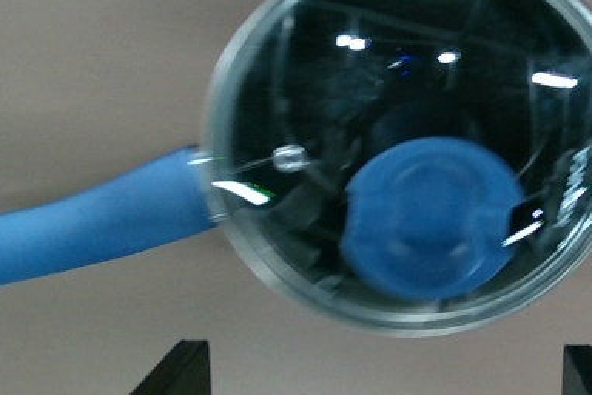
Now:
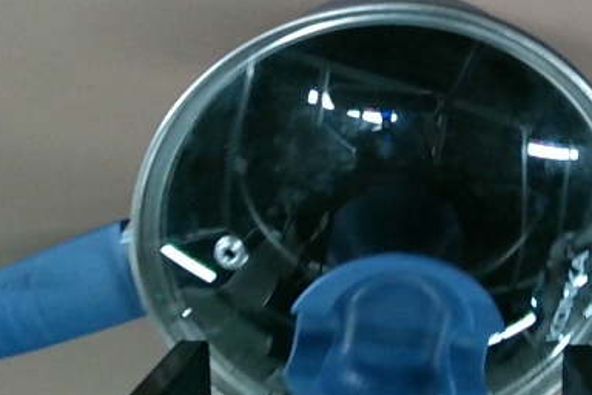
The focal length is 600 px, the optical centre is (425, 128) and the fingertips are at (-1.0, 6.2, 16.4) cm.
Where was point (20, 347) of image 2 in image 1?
[111, 253]
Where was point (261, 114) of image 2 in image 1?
[299, 57]
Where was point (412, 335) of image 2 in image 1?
[446, 210]
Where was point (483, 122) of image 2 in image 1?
[493, 55]
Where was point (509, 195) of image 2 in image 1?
[517, 121]
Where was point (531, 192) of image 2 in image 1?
[537, 118]
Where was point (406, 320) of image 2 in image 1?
[441, 198]
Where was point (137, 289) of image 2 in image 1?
[207, 204]
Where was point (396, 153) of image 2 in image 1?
[418, 85]
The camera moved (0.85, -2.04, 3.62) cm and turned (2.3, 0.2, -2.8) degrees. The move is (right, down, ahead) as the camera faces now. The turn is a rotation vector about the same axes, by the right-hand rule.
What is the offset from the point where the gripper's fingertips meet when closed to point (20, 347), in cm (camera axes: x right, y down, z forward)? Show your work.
Same point in image 1: (111, 253)
Lens distortion: small
Corrected for the turn = (111, 253) rotated by (-2.3, -0.2, 2.8) degrees = (99, 263)
Shift in y = 263 - 347 = -84 px
Pixels from centre = 263 - 128 = 135 px
Depth = (focal length * move down - pixels from centre * move ahead) / shift = (600 * (-2.04) - 135 * 3.62) / (-84) = (-1224 - 488.7) / (-84) = -1712.7 / (-84) = 20.4 cm
Right of the camera: about -14.0 cm
Down from the camera: about 7.6 cm
From the fingertips = (right, down, depth) - fingertips = (-14.0, 7.6, 20.4) - (-1.0, 6.2, 16.4) = (-13.0, 1.4, 4.0) cm
Between the fingers? no
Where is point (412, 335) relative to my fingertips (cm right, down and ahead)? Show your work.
Same point in image 1: (446, 210)
Lens distortion: small
Corrected for the turn = (446, 210) rotated by (-2.3, -0.2, 2.8) degrees = (439, 236)
Shift in y = 236 - 335 = -99 px
Pixels from centre = 236 - 128 = 108 px
Depth = (focal length * move down - pixels from centre * move ahead) / shift = (600 * (-2.04) - 108 * 3.62) / (-99) = (-1224 - 390.96) / (-99) = -1614.96 / (-99) = 16.3 cm
Right of the camera = (x - centre x) * depth / focal length = (412 - 425) * 16.3 / 600 = -0.4 cm
Down from the camera = (y - centre y) * depth / focal length = (335 - 128) * 16.3 / 600 = 5.6 cm
From the fingertips = (right, down, depth) - fingertips = (-0.4, 5.6, 16.3) - (-1.0, 6.2, 16.4) = (0.6, -0.6, -0.1) cm
Between the fingers? yes
